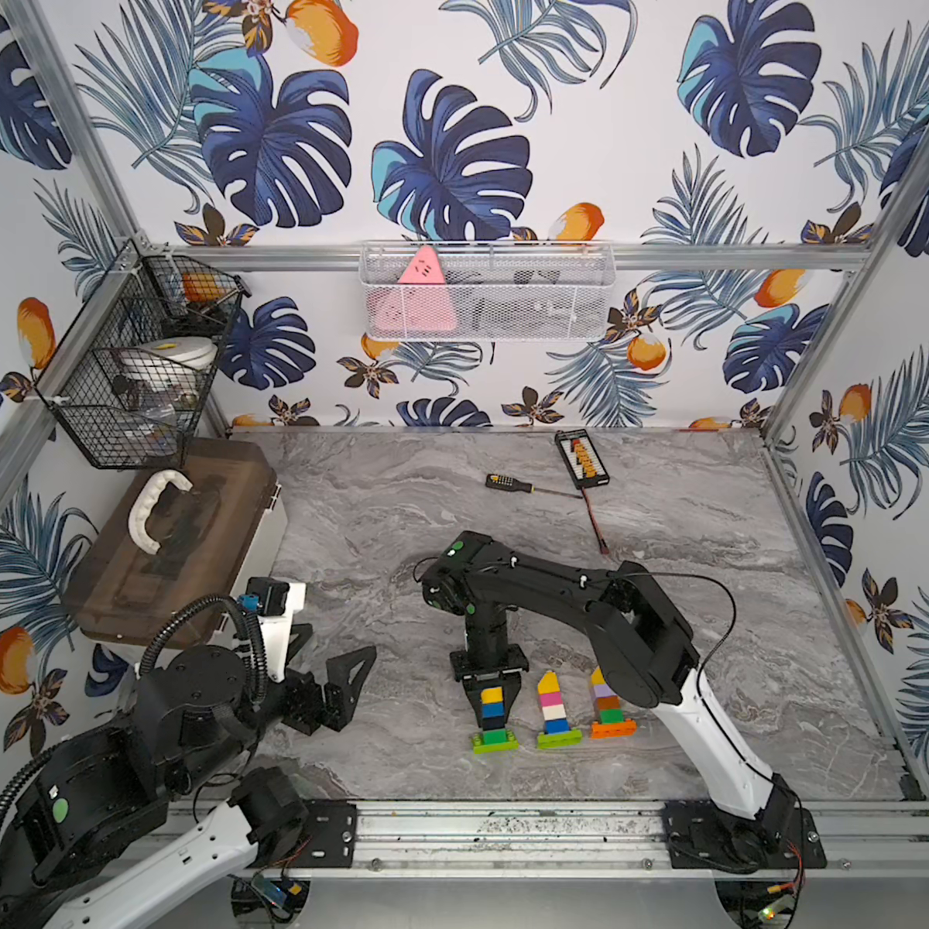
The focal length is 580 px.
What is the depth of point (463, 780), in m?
0.809
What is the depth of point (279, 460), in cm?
118.6
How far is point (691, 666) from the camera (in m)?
0.613
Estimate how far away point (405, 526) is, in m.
1.079
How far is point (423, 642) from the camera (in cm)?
93.6
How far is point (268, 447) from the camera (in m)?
1.206
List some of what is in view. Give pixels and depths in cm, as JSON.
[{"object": "red black cable", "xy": [588, 502], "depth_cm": 111.1}, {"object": "black yellow screwdriver", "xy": [492, 479], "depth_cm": 111.7}, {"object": "aluminium base rail", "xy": [468, 836], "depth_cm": 77.2}, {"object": "brown translucent tool case", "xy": [183, 532], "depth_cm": 84.1}, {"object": "black screwdriver bit case", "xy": [587, 467], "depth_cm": 114.8}]
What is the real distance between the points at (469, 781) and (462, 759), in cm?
3.1
